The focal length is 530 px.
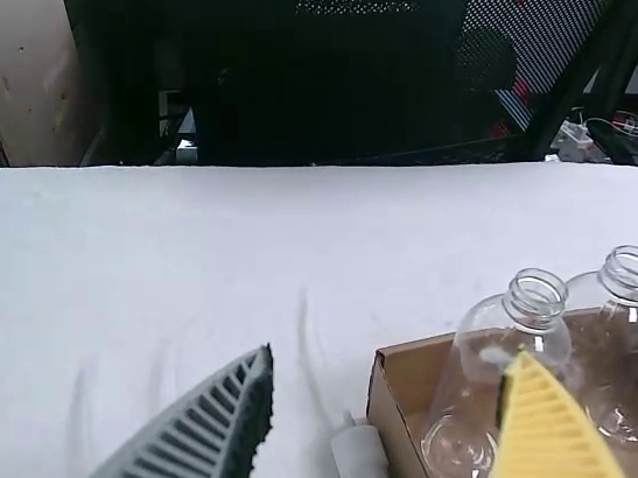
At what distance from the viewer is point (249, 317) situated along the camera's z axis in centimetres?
29.9

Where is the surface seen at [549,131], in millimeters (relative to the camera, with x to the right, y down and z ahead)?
(252, -118, 583)

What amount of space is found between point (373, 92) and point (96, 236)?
1.093 ft

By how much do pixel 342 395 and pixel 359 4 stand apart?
0.374 metres

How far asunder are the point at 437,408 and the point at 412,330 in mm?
62

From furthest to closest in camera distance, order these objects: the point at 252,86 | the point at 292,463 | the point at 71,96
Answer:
the point at 71,96
the point at 252,86
the point at 292,463

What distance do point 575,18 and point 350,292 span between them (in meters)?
0.362

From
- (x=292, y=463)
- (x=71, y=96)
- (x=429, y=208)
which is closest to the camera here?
(x=292, y=463)

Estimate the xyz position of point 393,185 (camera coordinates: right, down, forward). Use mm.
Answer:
(56, -40, 396)

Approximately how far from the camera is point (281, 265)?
0.330 metres

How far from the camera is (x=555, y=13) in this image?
1.603ft

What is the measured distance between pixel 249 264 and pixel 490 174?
0.203 meters

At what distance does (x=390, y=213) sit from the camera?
37.1cm

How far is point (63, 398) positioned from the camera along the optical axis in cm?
25.8

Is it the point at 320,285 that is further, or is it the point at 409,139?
the point at 409,139

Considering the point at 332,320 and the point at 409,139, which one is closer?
the point at 332,320

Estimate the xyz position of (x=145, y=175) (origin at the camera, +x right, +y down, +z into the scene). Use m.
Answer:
(-0.132, -0.048, 0.400)

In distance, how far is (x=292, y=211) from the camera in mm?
372

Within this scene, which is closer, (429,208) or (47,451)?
(47,451)

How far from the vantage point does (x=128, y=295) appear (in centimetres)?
30.9

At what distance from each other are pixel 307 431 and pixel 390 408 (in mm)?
51

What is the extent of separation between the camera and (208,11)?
511mm

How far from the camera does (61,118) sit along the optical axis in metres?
1.018
